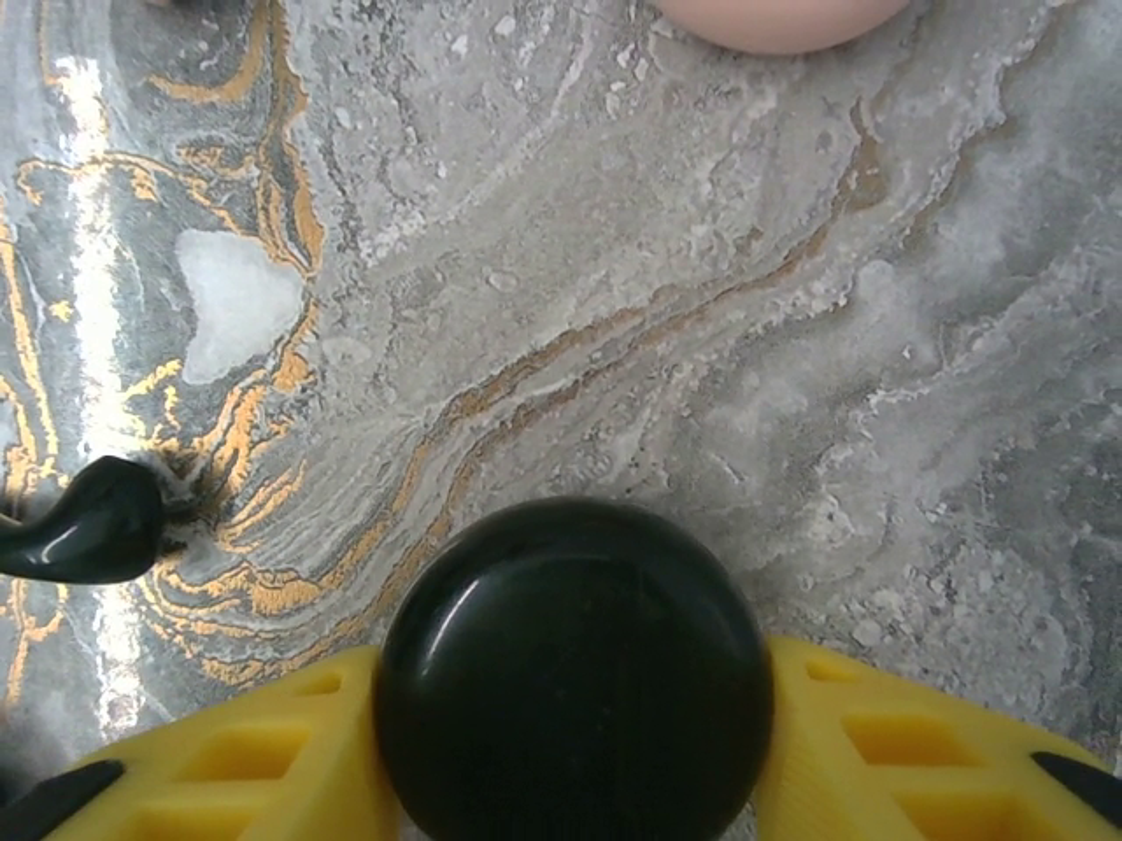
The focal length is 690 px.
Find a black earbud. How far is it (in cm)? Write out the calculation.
Location: (99, 535)
Edges: (83, 470), (83, 584)
Size in pixels = 584 − 470 = 114 px
Real size ≈ 1.4 cm
Distance from the camera = focal length × real size / size in pixels = 690 × 1.4 / 114 = 8.5 cm
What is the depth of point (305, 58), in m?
0.094
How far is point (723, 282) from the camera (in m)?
0.097
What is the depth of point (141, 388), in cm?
9.5
